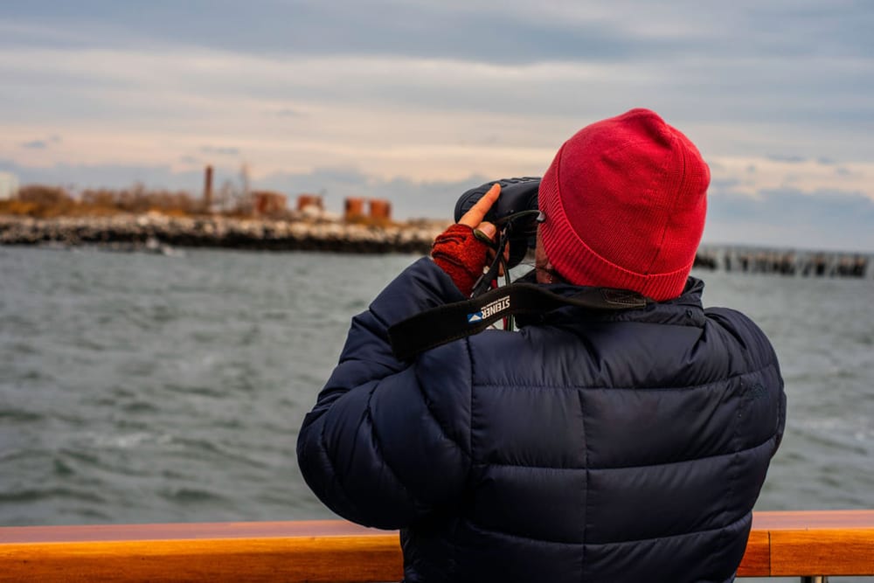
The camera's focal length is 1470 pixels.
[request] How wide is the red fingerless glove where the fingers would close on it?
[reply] approximately 0.10 metres
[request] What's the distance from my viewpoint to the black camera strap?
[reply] approximately 1.95 metres
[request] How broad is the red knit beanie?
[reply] approximately 0.22 metres
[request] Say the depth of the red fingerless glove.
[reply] approximately 2.14 metres
